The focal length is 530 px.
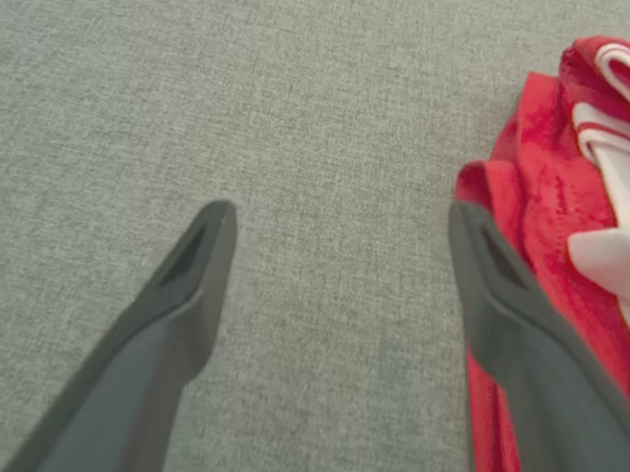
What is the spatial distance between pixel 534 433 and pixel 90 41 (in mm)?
178

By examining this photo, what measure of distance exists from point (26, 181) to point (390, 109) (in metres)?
0.115

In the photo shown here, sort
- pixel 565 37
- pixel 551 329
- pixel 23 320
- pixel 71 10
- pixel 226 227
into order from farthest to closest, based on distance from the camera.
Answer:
pixel 565 37
pixel 71 10
pixel 23 320
pixel 226 227
pixel 551 329

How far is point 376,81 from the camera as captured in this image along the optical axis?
0.606 ft

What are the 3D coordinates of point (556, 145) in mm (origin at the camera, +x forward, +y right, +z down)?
(158, 75, -28)

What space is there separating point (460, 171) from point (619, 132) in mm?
48

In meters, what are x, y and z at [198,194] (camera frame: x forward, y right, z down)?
(0.154, -0.033, -0.012)

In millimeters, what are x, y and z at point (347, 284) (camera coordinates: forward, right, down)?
(146, 9, 13)

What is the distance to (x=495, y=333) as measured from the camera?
82 mm

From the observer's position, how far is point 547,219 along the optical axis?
144 mm

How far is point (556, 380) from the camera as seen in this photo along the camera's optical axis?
0.232 feet

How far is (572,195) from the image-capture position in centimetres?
14.7

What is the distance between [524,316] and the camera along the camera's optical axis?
0.257 feet

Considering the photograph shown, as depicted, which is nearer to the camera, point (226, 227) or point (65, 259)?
point (226, 227)

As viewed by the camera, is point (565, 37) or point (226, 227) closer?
point (226, 227)

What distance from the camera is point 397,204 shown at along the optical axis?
0.160 meters

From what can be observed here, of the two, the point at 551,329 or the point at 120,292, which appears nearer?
the point at 551,329

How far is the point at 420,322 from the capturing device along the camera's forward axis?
0.144m

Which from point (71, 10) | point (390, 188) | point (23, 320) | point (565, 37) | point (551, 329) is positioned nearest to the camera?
point (551, 329)

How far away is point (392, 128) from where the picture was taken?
17.4 cm

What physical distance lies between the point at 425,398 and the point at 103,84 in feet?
0.447

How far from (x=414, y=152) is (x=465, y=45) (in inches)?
2.52

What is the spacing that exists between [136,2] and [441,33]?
11.9 centimetres
